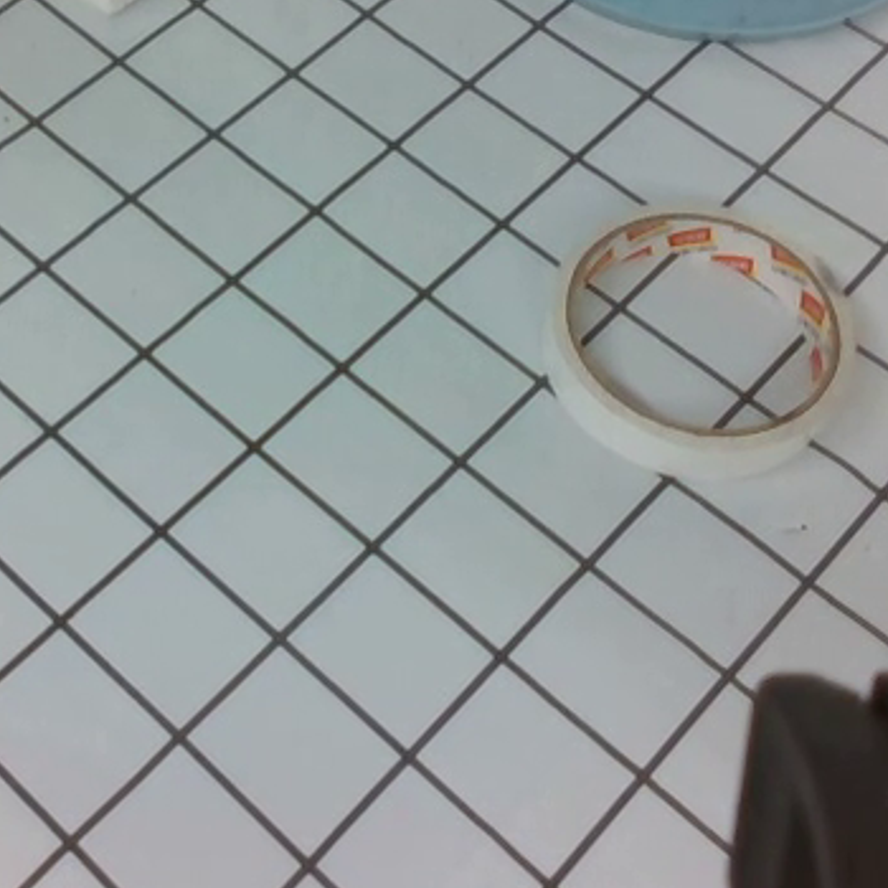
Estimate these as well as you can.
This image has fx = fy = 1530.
- Is the tape roll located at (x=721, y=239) less wide than 0.05m? Yes or no?
= no
- Should the tape roll be moved right or left so that it lands in the horizontal middle of the photo?
= left
